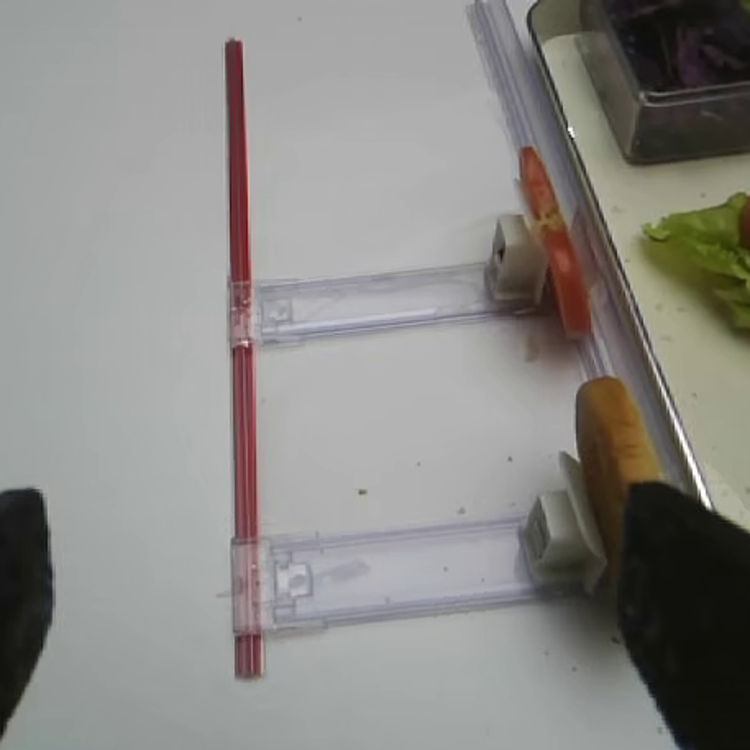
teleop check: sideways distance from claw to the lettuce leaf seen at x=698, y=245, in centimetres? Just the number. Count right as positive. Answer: +17.7
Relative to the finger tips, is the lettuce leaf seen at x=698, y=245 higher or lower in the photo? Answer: higher
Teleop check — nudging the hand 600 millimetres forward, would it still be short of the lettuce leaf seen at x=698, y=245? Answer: nope
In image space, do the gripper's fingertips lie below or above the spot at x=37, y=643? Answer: above
